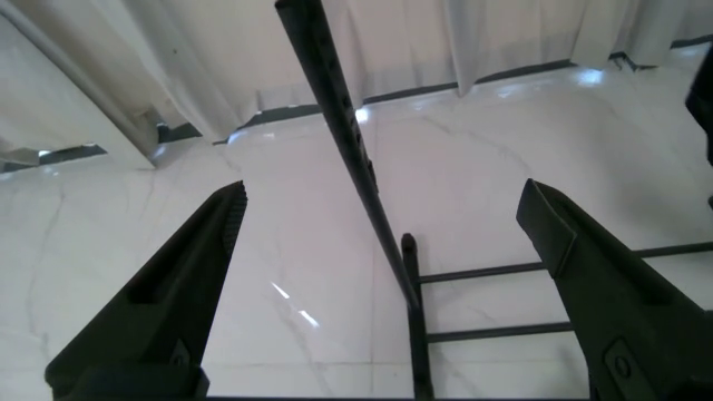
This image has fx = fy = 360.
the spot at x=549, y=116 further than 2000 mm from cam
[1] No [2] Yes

1

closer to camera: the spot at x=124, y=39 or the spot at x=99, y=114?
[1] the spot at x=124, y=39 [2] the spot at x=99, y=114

1

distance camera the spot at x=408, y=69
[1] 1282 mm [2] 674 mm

1

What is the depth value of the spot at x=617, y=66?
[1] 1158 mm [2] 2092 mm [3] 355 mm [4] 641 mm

1

